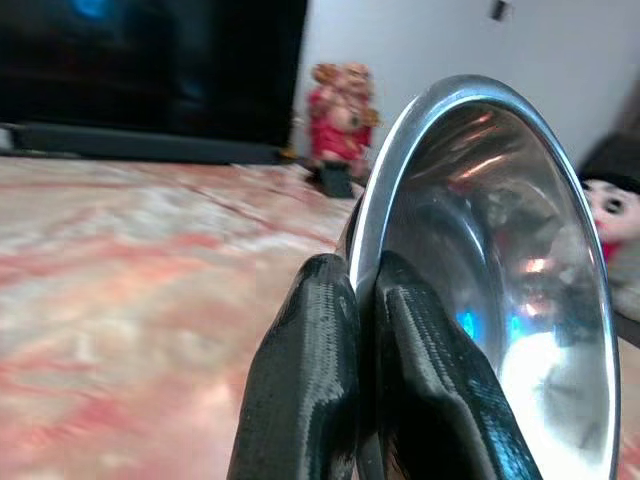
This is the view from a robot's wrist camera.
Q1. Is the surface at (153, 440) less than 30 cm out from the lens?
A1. yes

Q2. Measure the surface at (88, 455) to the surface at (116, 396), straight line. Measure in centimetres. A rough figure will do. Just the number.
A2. 4

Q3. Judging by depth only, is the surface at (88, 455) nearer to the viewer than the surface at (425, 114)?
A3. no

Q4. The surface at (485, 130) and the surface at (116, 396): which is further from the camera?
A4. surface at (116, 396)

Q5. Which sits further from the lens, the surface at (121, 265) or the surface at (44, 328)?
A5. surface at (121, 265)

